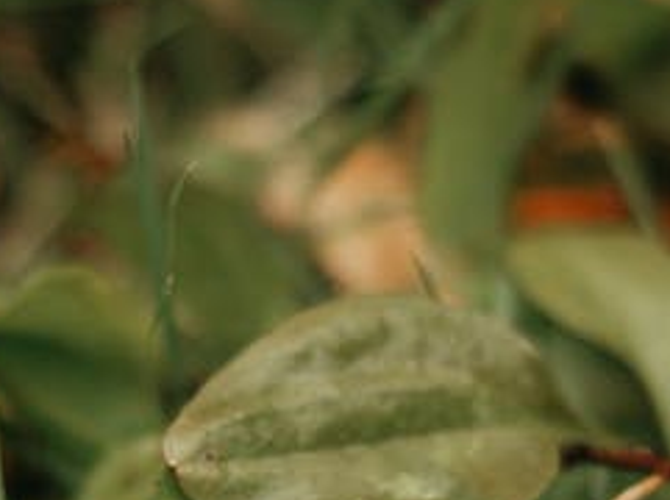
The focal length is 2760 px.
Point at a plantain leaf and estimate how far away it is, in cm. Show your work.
Position in the image: (371, 423)
Endpoints: (165, 448), (557, 401)
Size in pixels = sqrt((557 - 165)^2 + (448 - 401)^2) = 395 px
Actual size ≈ 5.9 cm
Depth = focal length * actual size / size in pixels = 2760 * 5.9 / 395 = 41.2 cm
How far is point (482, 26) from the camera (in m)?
0.49
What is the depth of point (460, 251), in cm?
48.6
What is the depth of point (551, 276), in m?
0.47
